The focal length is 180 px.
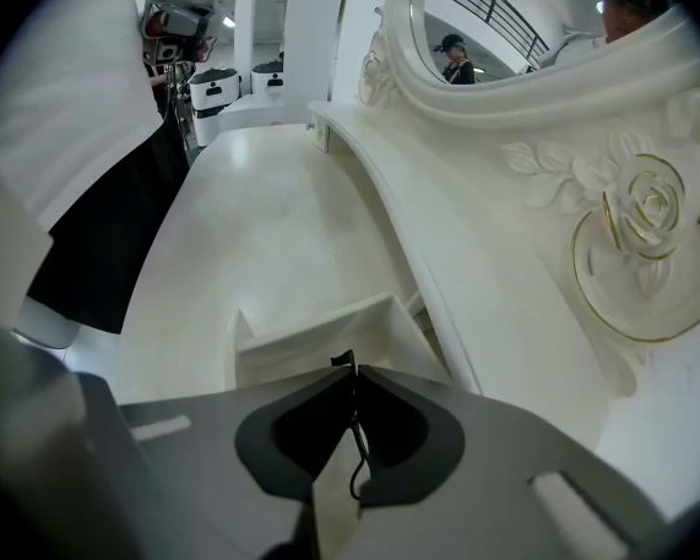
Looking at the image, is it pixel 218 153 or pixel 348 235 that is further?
pixel 218 153

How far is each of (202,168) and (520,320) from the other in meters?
0.569

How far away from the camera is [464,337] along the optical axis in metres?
0.084

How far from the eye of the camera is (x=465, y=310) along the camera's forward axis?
9.3 centimetres

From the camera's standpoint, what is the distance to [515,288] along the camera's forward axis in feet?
0.349

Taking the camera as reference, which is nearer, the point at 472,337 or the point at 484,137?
the point at 472,337

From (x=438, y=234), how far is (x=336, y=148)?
36.7 cm

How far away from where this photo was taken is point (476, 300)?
98 millimetres

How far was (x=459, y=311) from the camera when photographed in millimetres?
93

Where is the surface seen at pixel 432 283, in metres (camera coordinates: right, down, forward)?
(0.048, 0.002, 0.102)

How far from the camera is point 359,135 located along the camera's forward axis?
0.240 metres

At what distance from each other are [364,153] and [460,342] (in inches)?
8.76

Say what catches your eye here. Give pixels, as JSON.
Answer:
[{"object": "drawer", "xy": [320, 338]}]

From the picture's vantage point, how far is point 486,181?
0.506 ft

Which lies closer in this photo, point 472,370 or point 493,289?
point 472,370

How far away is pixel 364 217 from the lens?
0.866 feet

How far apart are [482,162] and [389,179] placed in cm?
10.8

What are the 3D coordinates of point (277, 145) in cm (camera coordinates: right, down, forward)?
(-18.7, -34.3, 39.9)
